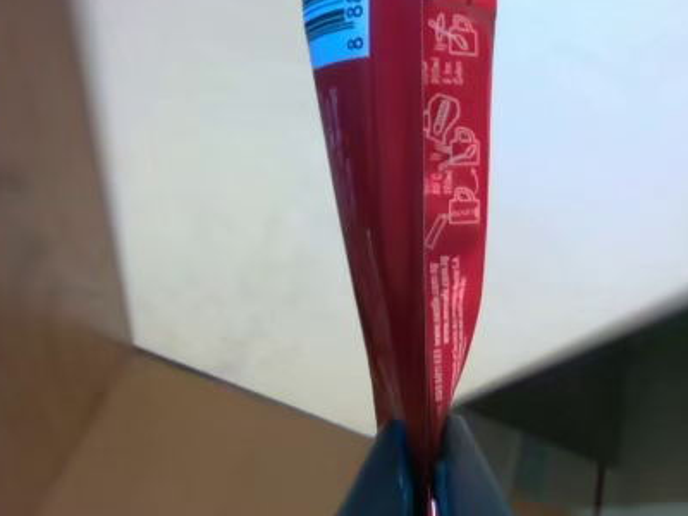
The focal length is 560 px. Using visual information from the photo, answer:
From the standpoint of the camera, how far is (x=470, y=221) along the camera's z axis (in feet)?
0.281

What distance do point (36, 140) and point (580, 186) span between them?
0.269m

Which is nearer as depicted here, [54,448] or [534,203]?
[534,203]

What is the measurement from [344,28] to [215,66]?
210 mm

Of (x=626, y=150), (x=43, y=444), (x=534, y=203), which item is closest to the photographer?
(x=626, y=150)

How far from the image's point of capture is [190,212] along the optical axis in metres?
0.413

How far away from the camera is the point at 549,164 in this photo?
0.822ft

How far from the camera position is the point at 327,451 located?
78.0cm

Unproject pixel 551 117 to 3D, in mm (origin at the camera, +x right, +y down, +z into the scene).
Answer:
(88, -60, 229)

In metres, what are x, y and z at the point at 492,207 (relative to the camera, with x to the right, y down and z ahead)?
(0.080, -0.027, 0.291)

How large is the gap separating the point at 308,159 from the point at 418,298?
239mm

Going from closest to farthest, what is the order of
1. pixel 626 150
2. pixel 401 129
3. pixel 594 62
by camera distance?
pixel 401 129 → pixel 594 62 → pixel 626 150

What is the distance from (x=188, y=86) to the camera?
297 mm

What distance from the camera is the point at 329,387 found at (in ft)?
2.191

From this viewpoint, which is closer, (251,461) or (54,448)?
(54,448)

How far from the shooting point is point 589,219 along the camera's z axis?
272 millimetres

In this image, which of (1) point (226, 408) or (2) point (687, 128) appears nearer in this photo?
(2) point (687, 128)

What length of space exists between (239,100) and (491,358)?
0.294 meters

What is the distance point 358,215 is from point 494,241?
246 millimetres

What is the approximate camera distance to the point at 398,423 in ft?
0.279

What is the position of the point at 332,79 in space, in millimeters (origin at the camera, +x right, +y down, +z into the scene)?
(-1, -27, 86)

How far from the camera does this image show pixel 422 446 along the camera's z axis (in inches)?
3.22
